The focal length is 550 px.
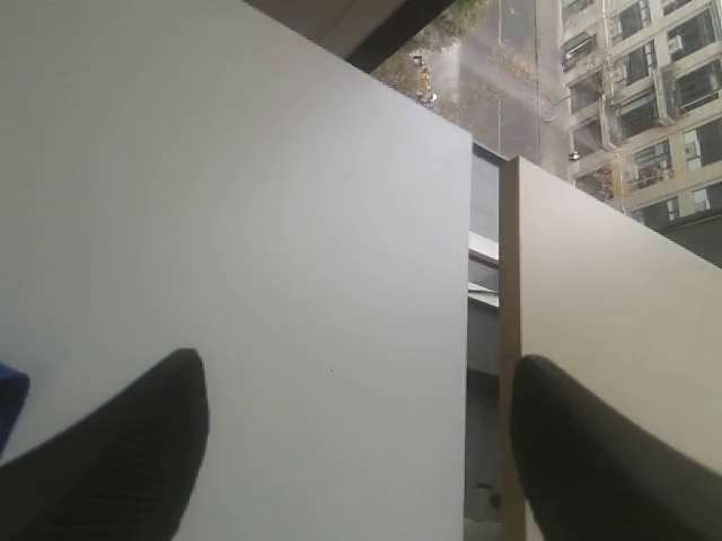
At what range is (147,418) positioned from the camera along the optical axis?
89 mm

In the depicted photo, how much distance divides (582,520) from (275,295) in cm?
25.3

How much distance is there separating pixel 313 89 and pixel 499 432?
12.88 inches

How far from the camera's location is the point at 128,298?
279 mm

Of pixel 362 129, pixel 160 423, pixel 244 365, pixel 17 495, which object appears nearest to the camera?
pixel 17 495

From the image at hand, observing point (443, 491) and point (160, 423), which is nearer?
point (160, 423)

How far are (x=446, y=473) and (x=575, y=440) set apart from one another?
0.296m

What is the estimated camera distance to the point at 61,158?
279 mm

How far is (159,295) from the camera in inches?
11.34

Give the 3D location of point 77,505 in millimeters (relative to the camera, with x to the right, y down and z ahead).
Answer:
(-34, 31, 67)

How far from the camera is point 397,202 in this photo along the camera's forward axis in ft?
1.334

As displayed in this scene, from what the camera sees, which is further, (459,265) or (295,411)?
(459,265)

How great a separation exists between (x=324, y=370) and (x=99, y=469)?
0.857ft

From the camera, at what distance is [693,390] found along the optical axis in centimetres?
60.1

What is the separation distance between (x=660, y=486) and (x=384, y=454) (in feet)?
0.935

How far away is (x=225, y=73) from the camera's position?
1.151ft

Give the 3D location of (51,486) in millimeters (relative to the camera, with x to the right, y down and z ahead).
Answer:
(-38, 29, 69)

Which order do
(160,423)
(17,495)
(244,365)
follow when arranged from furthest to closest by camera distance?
(244,365) > (160,423) > (17,495)

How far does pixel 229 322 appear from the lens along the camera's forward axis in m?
0.306

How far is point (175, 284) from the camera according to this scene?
294 mm

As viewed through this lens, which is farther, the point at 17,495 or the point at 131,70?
the point at 131,70

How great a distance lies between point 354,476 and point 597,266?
1.202 feet

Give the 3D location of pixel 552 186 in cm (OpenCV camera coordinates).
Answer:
(19.8, -6.3, 57.4)
